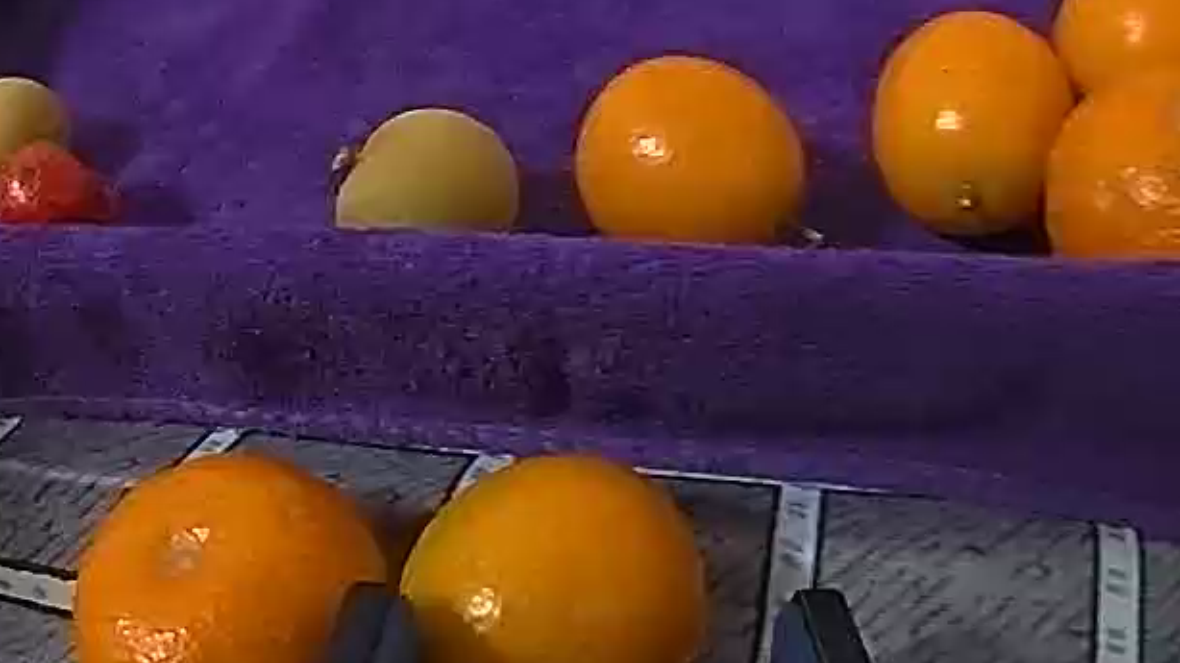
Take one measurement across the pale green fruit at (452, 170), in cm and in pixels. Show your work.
True size ≈ 2.6 cm
Endpoints: (346, 170), (517, 170)
Apparent size = 517 − 346 = 171 px
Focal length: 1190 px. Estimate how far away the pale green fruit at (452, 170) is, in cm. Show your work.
Depth = focal length × true size ÷ apparent size = 1190 × 2.6 ÷ 171 = 18.1 cm
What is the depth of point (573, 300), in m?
0.140
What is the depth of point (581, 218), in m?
0.189
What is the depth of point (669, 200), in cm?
16.4
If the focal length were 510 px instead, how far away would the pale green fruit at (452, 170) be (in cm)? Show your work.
Depth = focal length × true size ÷ apparent size = 510 × 2.6 ÷ 171 = 7.8 cm
